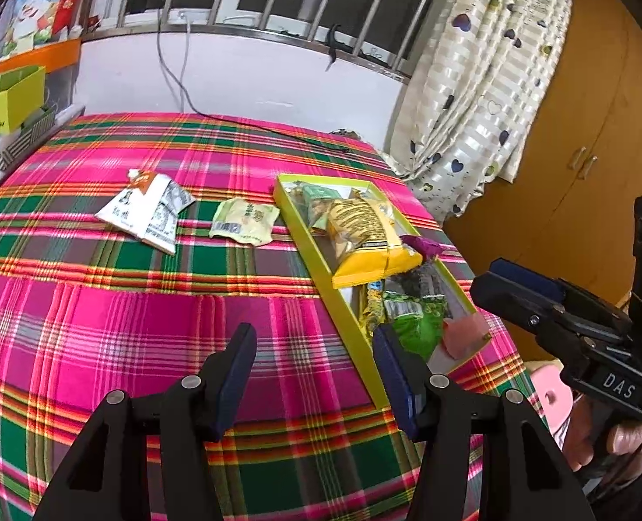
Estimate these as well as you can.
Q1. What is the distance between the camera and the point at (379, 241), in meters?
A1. 0.220 metres

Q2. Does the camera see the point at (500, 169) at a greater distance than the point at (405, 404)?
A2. Yes

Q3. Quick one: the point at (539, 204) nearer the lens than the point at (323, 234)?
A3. No

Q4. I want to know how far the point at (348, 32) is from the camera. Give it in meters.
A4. 0.607 metres

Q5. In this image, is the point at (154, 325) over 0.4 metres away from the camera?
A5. No

